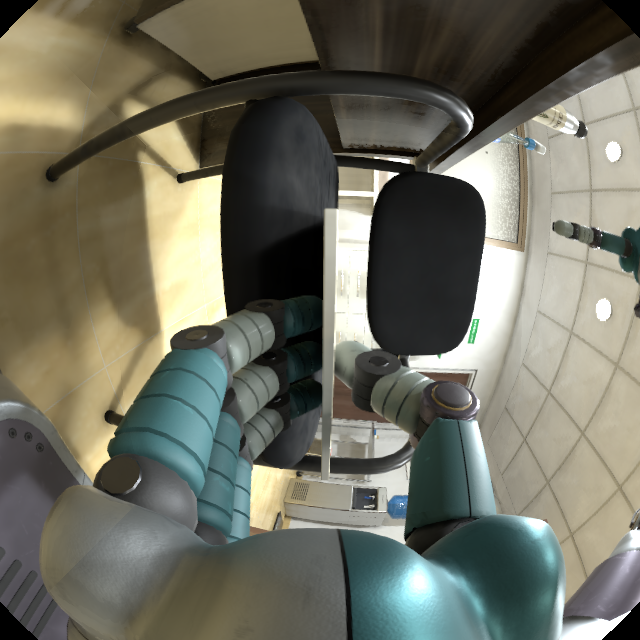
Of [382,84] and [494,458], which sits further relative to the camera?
[494,458]

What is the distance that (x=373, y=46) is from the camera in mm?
169

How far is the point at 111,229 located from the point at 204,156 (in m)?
0.423

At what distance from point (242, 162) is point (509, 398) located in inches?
129.19

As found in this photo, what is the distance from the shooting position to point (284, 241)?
0.708ft

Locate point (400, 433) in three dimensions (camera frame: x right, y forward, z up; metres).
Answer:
(1.084, 3.115, -1.529)

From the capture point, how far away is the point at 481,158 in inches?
73.32

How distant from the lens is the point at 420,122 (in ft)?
1.227

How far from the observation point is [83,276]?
34.9 cm

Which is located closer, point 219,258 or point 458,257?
point 458,257

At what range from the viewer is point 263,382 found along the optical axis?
15.2 cm

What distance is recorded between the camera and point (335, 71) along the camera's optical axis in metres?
0.165

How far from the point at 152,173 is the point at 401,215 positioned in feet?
2.064

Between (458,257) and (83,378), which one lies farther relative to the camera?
(458,257)

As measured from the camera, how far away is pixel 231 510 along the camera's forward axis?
3.09 inches

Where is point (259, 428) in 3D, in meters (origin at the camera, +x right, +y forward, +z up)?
(-0.041, 0.158, -0.073)

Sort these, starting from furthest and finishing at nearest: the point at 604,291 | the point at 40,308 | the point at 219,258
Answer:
the point at 604,291
the point at 219,258
the point at 40,308

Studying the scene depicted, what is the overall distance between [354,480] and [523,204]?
11.542 ft

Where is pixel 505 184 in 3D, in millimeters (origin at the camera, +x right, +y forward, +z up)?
(1910, 1899, 1395)

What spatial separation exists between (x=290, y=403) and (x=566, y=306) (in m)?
2.547

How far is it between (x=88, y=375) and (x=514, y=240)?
3202 millimetres

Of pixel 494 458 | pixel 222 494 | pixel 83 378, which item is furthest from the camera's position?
pixel 494 458

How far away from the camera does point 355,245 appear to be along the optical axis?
2091 mm
